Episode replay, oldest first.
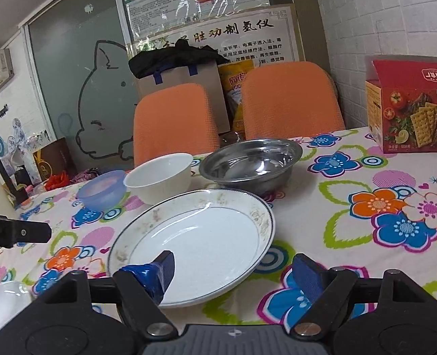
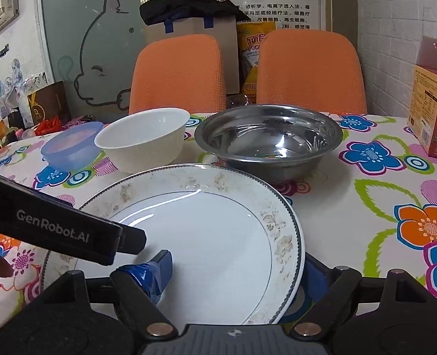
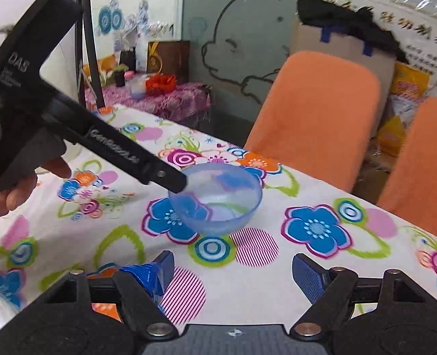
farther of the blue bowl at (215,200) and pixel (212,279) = the blue bowl at (215,200)
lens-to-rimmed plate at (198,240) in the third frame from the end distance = 11 inches
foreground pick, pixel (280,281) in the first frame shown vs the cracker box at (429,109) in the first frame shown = pixel (280,281) in the first frame shown
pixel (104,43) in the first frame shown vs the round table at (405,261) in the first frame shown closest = the round table at (405,261) in the first frame shown
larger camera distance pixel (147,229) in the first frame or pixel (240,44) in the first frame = pixel (240,44) in the first frame
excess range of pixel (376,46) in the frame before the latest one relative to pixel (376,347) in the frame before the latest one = 29 inches
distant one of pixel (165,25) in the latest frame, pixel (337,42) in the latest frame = pixel (165,25) in the latest frame
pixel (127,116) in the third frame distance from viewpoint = 21 inches
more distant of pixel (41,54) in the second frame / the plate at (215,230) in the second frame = pixel (41,54) in the second frame
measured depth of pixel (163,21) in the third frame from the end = 48 inches
